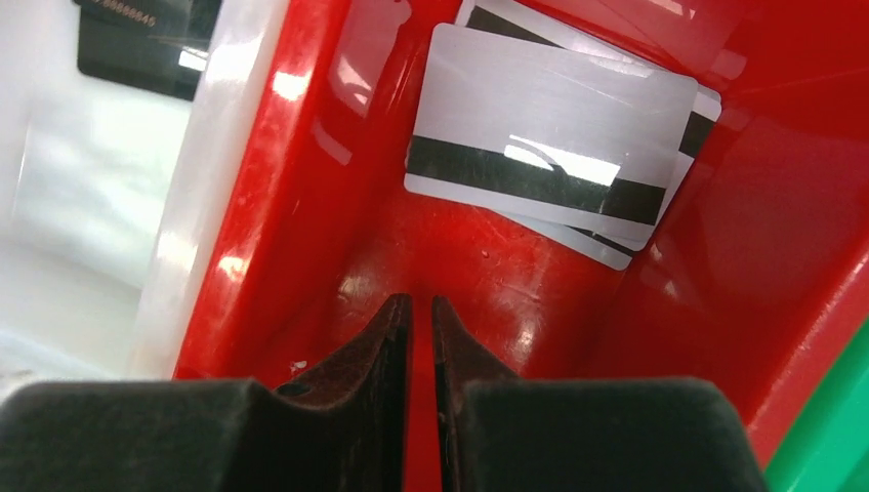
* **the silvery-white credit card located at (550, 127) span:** 8.5 centimetres.
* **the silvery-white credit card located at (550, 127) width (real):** 5.4 centimetres.
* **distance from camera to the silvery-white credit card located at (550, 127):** 14.5 centimetres.
